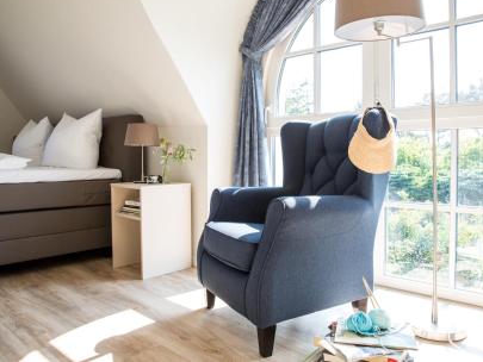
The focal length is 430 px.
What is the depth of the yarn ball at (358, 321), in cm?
120.4
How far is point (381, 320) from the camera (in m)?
1.229
